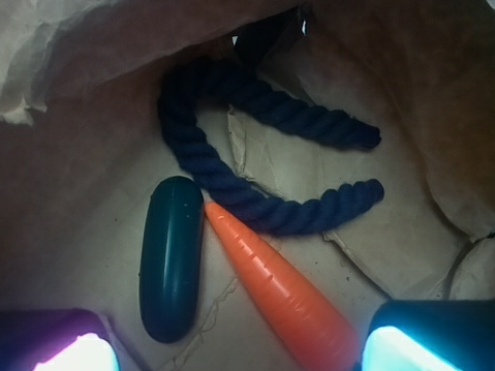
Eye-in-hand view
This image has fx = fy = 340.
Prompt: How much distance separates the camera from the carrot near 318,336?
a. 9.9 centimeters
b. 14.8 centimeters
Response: b

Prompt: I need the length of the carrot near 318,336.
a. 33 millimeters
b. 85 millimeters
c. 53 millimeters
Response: b

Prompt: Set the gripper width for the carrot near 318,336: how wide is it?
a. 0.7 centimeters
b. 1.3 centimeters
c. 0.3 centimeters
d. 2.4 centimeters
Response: d

